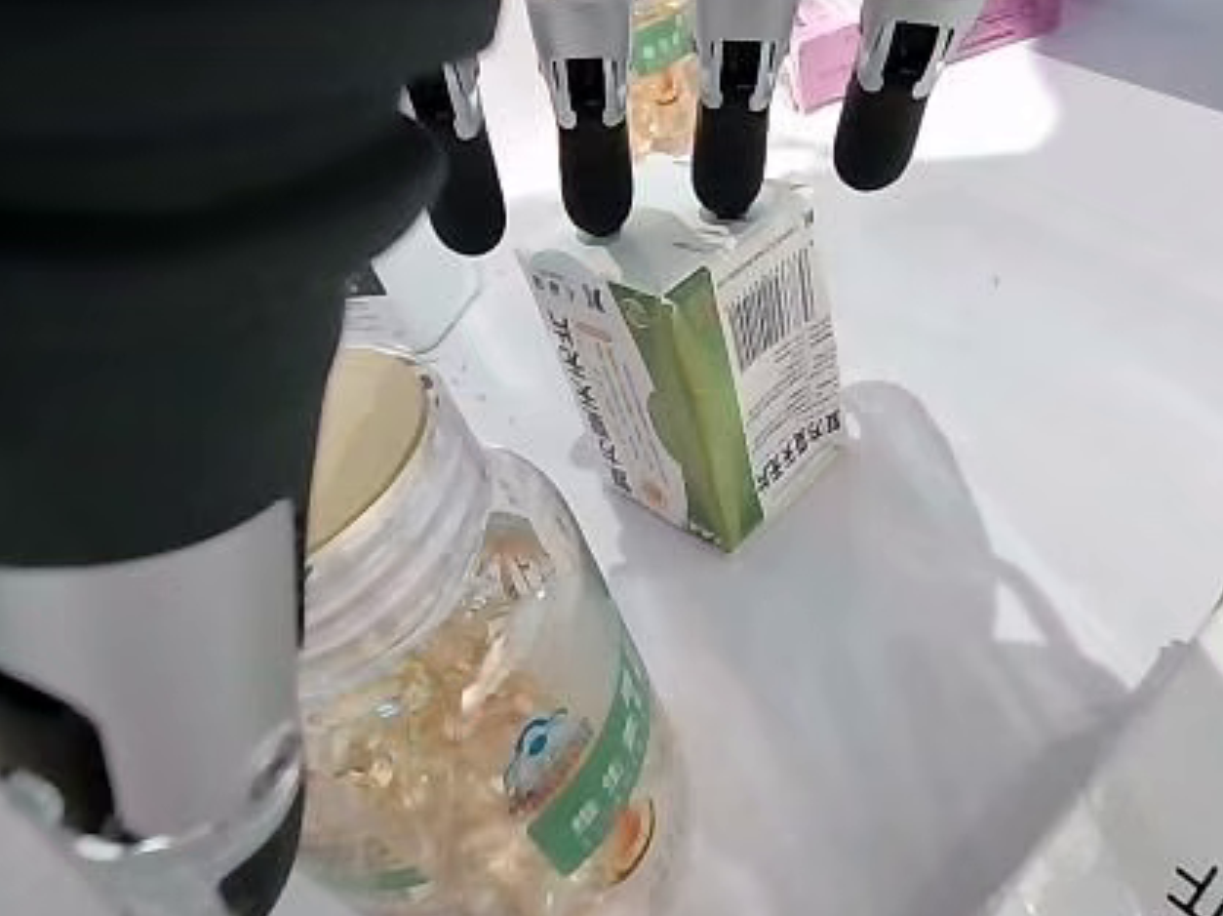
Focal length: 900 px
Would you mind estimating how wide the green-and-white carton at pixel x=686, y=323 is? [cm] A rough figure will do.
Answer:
Approximately 5 centimeters
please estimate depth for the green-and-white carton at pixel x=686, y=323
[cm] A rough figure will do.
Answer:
Approximately 16 centimeters
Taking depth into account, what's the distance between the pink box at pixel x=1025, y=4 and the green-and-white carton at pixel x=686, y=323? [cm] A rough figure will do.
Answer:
Approximately 27 centimeters
